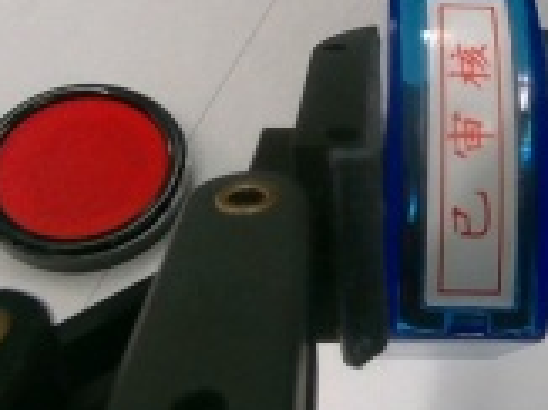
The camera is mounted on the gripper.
the surface at (509, 408) z-depth: 23cm
nearer of the surface at (1, 159) and the surface at (274, 45): the surface at (1, 159)
camera-to-surface at (243, 136) distance: 28cm
